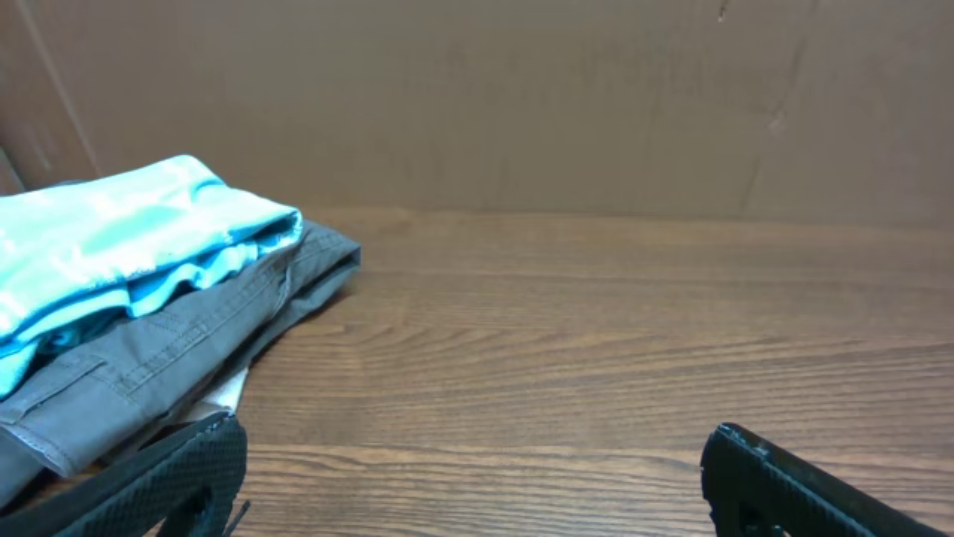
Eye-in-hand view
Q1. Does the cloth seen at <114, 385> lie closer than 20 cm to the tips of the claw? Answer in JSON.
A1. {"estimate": false}

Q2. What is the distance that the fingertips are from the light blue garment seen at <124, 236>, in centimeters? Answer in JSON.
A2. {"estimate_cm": 32.7}

